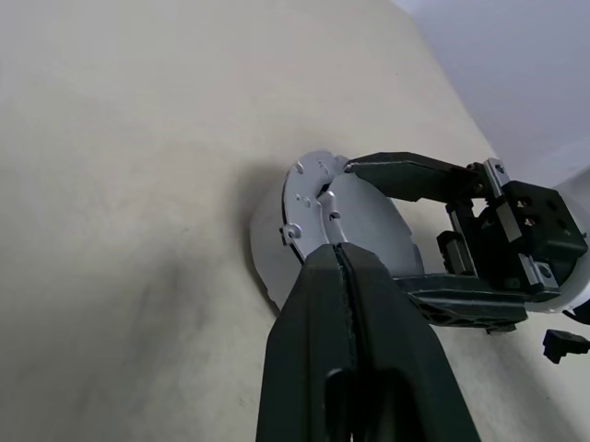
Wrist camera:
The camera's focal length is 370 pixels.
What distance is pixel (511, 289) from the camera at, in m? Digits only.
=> 0.152
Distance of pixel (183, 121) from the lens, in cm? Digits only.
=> 19.4
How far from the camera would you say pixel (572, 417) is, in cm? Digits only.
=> 27.4
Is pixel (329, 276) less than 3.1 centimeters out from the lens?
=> No.
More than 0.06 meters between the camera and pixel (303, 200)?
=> Yes.
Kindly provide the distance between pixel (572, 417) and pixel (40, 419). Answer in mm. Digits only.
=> 346
